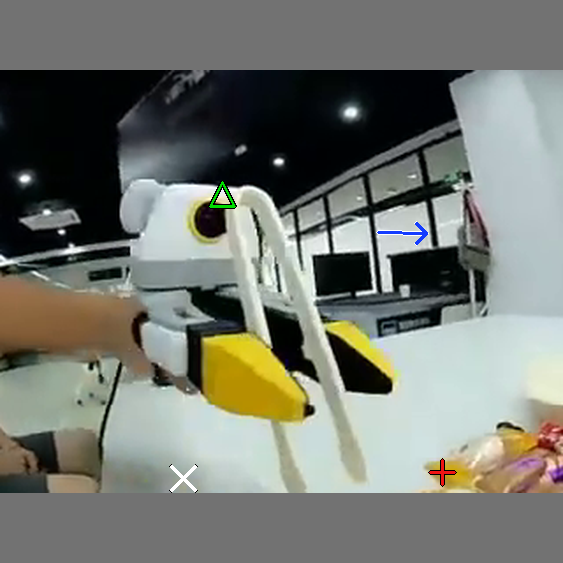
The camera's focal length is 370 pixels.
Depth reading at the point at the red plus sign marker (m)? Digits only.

0.21

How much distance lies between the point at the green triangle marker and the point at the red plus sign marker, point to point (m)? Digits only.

0.23

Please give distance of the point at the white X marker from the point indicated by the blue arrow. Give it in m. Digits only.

3.89

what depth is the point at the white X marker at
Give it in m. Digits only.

0.25

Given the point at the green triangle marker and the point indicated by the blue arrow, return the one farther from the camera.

point indicated by the blue arrow

